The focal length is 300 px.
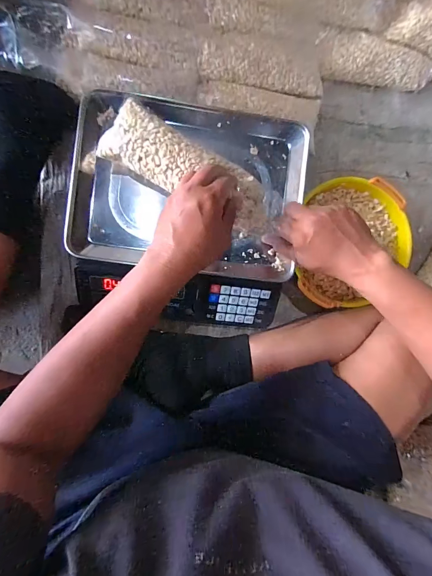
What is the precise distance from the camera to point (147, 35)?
475mm

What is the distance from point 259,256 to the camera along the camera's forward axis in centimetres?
45.5

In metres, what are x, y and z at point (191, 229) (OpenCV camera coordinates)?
(-0.028, -0.065, 0.333)

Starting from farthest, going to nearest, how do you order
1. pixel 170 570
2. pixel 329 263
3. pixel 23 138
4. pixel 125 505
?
pixel 23 138
pixel 329 263
pixel 125 505
pixel 170 570

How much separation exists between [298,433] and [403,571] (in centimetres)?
22.0

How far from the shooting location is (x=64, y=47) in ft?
1.602

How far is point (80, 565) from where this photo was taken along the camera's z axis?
0.197 meters

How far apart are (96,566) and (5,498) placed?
0.284 ft

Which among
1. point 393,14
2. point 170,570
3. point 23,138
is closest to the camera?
point 170,570

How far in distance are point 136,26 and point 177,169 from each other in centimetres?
28.0

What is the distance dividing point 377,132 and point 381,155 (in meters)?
0.046

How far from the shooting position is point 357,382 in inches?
17.20

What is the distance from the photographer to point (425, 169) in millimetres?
603

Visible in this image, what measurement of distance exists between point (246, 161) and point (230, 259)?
0.150 meters

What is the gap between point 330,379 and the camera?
0.427 m

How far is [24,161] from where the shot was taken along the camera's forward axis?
0.486 m

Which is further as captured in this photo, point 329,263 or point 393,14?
point 393,14

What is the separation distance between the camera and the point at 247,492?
0.922 ft

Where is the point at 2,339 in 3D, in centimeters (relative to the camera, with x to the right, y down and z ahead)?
(-36.9, 8.9, 52.1)

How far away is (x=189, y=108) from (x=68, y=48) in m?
0.245

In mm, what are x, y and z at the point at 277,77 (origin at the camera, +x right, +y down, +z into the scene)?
(108, -369, 528)

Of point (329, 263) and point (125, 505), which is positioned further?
point (329, 263)

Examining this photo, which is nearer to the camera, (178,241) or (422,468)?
(178,241)
